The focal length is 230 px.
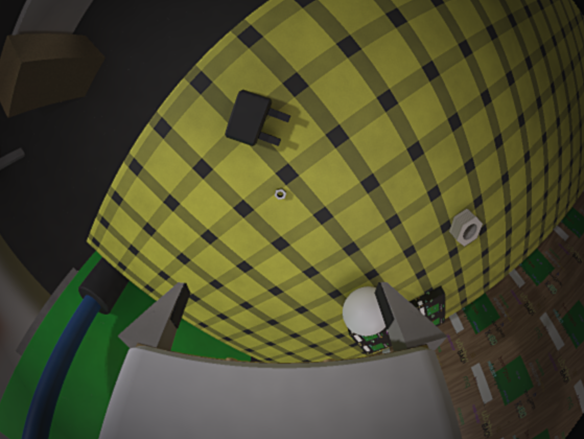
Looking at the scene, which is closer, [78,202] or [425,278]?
[425,278]

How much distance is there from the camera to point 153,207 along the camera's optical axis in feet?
0.74

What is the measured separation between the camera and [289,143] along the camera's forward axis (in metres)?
0.19

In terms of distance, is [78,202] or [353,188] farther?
[78,202]

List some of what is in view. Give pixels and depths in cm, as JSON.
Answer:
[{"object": "ball", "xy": [363, 312], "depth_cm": 24.5}, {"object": "nut", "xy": [280, 197], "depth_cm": 21.6}, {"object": "plug", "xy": [252, 119], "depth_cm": 16.5}]

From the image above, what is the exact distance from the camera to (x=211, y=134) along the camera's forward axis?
0.608 feet

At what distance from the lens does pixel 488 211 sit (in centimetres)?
23.1

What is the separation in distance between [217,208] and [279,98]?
0.13 metres

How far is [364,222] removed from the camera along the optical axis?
0.24m

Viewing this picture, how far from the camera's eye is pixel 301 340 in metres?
0.37

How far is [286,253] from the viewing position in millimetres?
259

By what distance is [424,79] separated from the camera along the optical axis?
155 millimetres

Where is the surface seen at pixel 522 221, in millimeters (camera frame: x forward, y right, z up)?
(241, 396, -6)

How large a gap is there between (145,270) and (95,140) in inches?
51.45

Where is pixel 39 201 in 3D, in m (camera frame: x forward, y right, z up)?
(1.140, -2.385, 0.153)

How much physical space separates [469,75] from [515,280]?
700 millimetres

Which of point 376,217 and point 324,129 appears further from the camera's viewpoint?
point 376,217

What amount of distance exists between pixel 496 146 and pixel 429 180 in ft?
0.37
